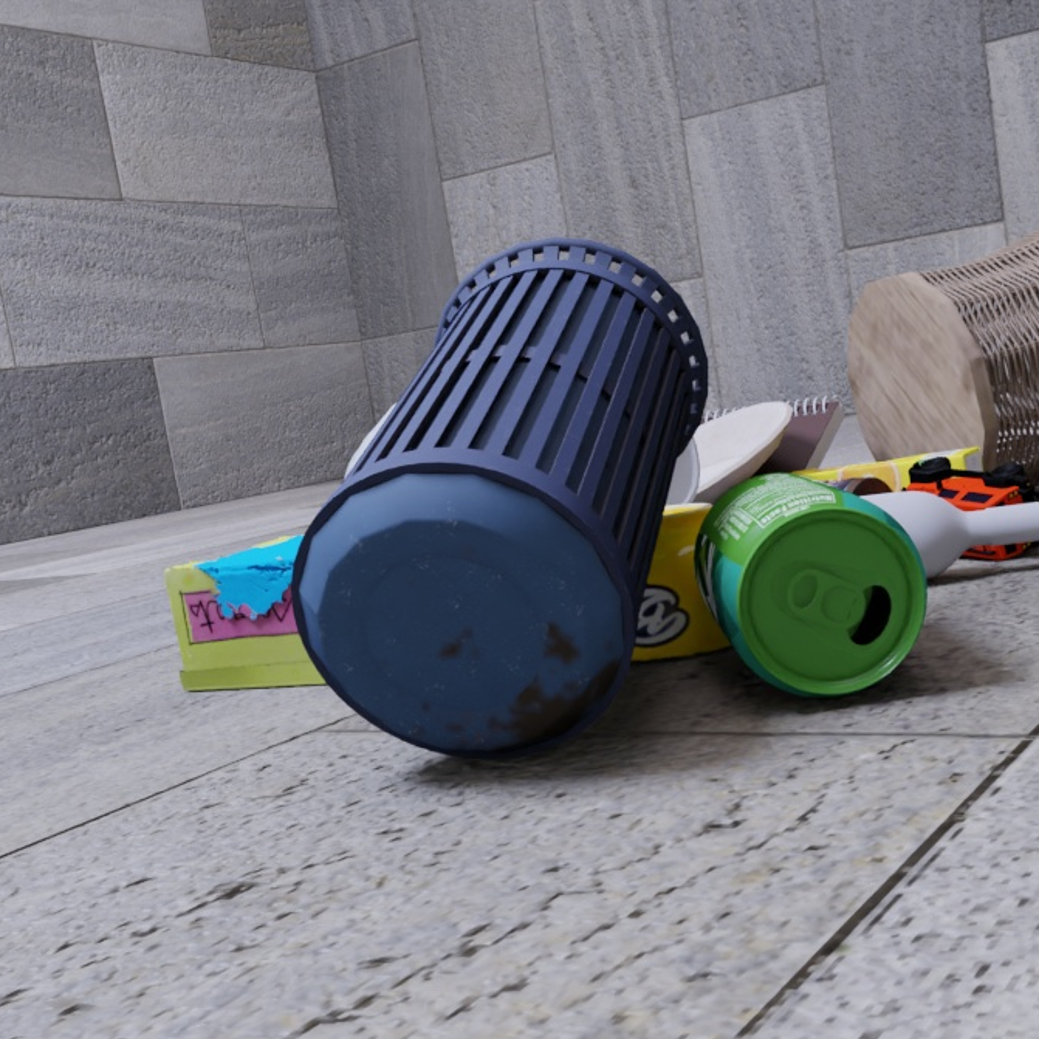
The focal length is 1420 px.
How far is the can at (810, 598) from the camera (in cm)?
61.4
